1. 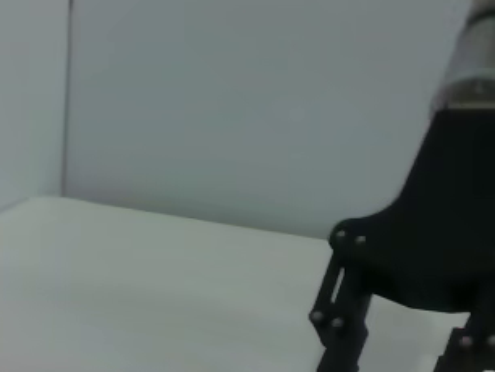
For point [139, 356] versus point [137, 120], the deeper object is point [137, 120].
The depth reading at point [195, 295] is 0.720 m.
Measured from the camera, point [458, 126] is 0.482 m away.
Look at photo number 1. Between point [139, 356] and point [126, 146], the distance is 0.392 m.
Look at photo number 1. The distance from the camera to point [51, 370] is 0.561 m.
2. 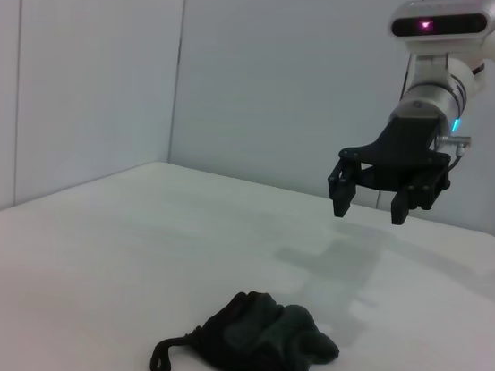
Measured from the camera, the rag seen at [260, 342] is 0.413 m away.
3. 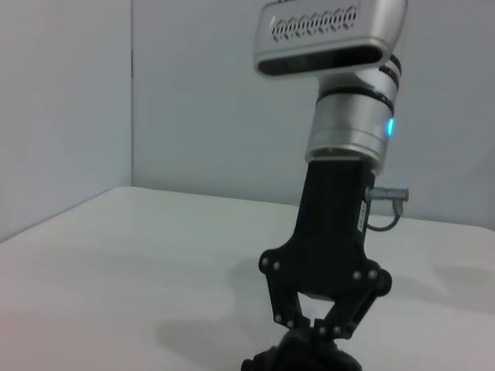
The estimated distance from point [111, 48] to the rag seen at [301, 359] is 0.627 m.
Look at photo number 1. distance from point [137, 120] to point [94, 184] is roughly 0.080 m
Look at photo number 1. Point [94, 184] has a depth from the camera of 0.973 m.
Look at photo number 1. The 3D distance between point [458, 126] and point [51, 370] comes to 0.265 m.
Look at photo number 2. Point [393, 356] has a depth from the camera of 0.463 m.
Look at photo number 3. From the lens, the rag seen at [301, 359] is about 0.355 m away.
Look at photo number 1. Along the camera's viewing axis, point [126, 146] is 0.959 m out.
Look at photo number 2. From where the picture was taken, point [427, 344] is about 0.493 m away.
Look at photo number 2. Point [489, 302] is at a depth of 0.605 m.
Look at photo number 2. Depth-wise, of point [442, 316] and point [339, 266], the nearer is point [442, 316].
